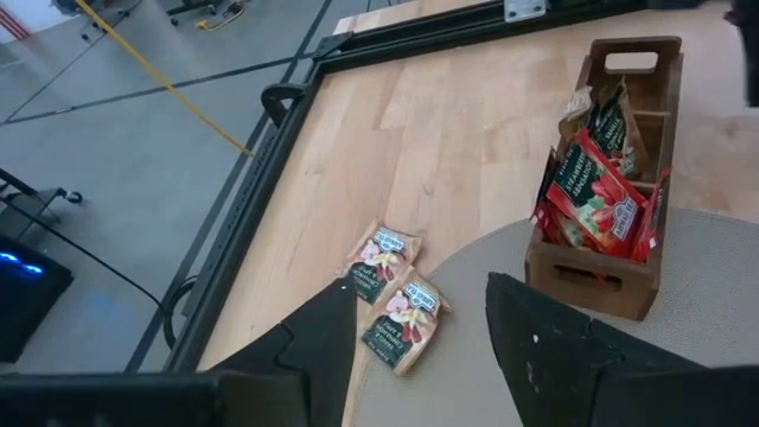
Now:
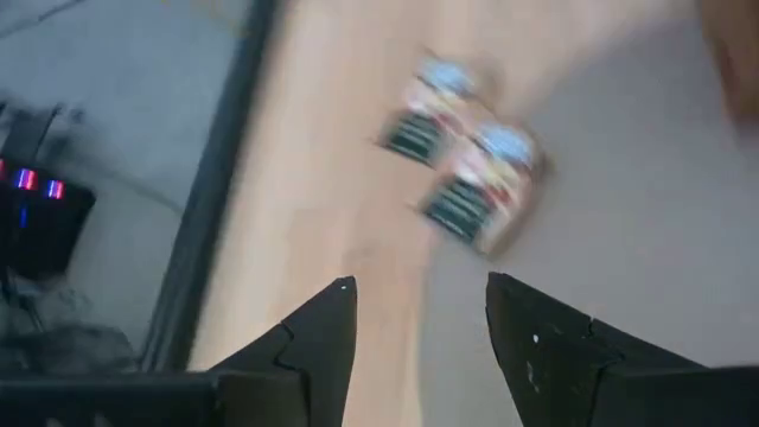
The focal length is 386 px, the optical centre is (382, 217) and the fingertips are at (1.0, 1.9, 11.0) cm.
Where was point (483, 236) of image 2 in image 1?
[400, 363]
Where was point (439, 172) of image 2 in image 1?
[376, 311]
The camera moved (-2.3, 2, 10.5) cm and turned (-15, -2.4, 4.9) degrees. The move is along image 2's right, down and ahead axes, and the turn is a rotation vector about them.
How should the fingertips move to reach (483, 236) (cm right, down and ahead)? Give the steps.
Same point in image 1: (400, 363)
Lens distortion: small
Without the rotation = (400, 363) rotated by (15, 2.4, -4.9) degrees = (422, 253)
Disparity in x = 422 - 483 = -61 px
Pixels from centre = 422 - 382 = 40 px
Depth = (focal length * move right - pixels from centre * move ahead) / disparity = (386 * (-2.3) - 40 * 10.5) / (-61) = (-887.8 - 420) / (-61) = -1307.8 / (-61) = 21.4 cm
Right of the camera = (x - centre x) * depth / focal length = (483 - 382) * 21.4 / 386 = 5.6 cm
Down from the camera = (y - centre y) * depth / focal length = (236 - 217) * 21.4 / 386 = 1.1 cm
From the fingertips = (right, down, depth) - fingertips = (5.6, 1.1, 21.4) - (1.0, 1.9, 11.0) = (4.6, -0.8, 10.4) cm
Between the fingers? no
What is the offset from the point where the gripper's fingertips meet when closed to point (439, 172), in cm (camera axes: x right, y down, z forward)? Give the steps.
Same point in image 1: (376, 311)
Lens distortion: small
Without the rotation = (376, 311) rotated by (15, 2.4, -4.9) degrees = (396, 208)
Disparity in x = 396 - 439 = -43 px
Pixels from centre = 396 - 382 = 14 px
Depth = (focal length * move right - pixels from centre * move ahead) / disparity = (386 * (-2.3) - 14 * 10.5) / (-43) = (-887.8 - 147) / (-43) = -1034.8 / (-43) = 24.1 cm
Right of the camera = (x - centre x) * depth / focal length = (439 - 382) * 24.1 / 386 = 3.6 cm
Down from the camera = (y - centre y) * depth / focal length = (172 - 217) * 24.1 / 386 = -2.8 cm
From the fingertips = (right, down, depth) - fingertips = (3.6, -2.8, 24.1) - (1.0, 1.9, 11.0) = (2.6, -4.7, 13.1) cm
Between the fingers? no
